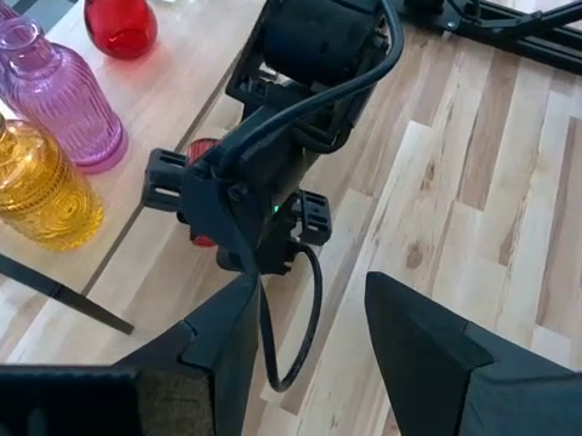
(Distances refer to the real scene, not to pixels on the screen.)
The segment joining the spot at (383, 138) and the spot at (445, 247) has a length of 17.4 cm.
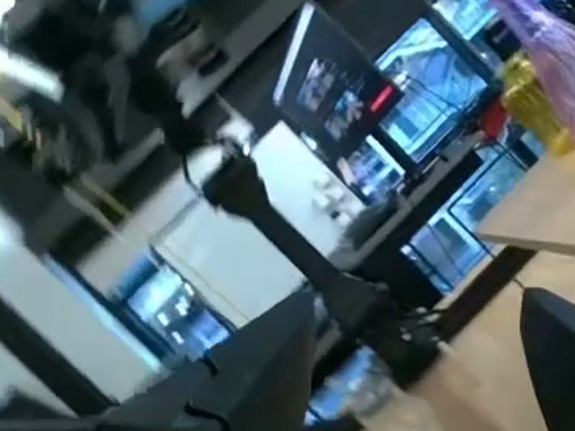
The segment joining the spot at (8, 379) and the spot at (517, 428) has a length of 360.3 cm.
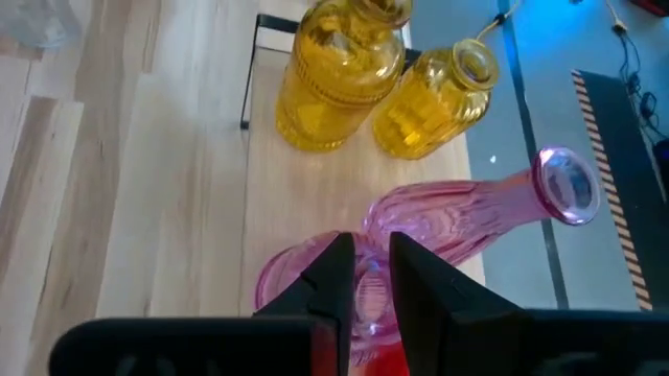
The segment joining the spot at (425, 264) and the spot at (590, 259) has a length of 209.0 cm.
